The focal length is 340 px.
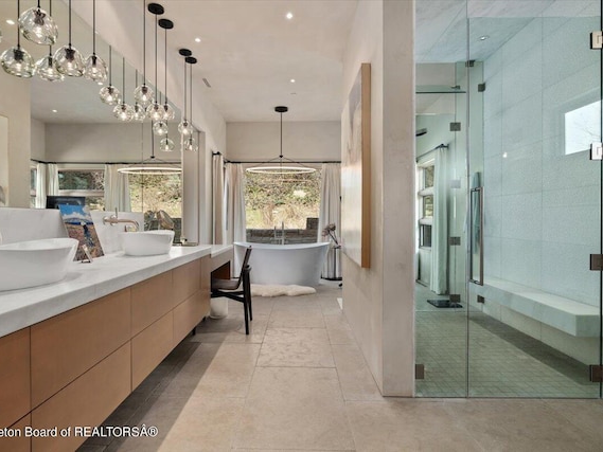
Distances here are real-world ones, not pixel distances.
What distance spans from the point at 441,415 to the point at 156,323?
67.0 inches

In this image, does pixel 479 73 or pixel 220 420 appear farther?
pixel 479 73

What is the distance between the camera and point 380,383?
221 centimetres

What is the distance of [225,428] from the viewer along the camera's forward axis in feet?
5.86

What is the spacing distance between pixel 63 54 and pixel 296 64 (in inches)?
119

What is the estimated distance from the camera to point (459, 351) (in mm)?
2348

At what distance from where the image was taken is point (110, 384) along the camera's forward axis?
56.8 inches

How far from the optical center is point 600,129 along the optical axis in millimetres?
2334

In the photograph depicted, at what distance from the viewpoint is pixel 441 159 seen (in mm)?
2476

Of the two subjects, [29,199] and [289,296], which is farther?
[289,296]

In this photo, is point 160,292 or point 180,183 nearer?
point 160,292

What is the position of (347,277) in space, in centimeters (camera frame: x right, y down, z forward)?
(50, 58, 382)

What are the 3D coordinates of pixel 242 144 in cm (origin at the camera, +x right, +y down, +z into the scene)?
(-117, -160, 668)

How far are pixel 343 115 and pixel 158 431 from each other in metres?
3.18

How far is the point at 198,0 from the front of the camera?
9.65 feet

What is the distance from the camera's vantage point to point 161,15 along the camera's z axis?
314 cm

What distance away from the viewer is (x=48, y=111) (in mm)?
1886

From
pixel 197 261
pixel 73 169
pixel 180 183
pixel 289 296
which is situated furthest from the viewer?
pixel 289 296

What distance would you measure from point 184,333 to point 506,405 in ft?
6.96

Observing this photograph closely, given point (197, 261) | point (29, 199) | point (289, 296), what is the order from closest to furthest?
point (29, 199), point (197, 261), point (289, 296)

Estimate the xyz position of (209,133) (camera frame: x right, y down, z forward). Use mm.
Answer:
(-1434, -1427, 5260)

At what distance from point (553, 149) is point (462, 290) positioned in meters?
1.26

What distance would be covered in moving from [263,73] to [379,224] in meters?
3.18
